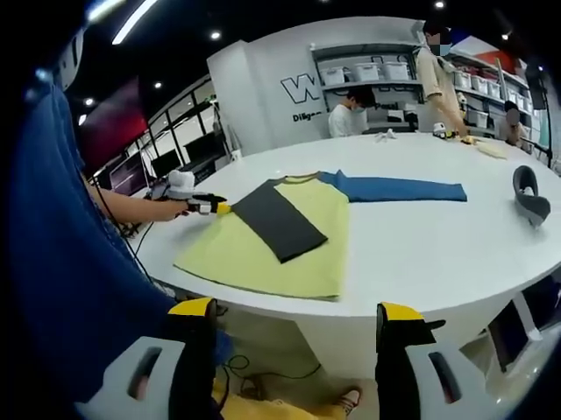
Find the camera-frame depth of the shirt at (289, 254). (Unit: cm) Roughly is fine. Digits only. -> 30
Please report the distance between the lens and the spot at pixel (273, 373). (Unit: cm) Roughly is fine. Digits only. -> 70
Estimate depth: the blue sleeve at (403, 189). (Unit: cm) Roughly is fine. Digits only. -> 39
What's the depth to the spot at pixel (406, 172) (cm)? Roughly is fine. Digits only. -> 47
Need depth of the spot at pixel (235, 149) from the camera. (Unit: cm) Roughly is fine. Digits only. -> 271
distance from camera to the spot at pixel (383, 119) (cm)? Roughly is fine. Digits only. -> 219
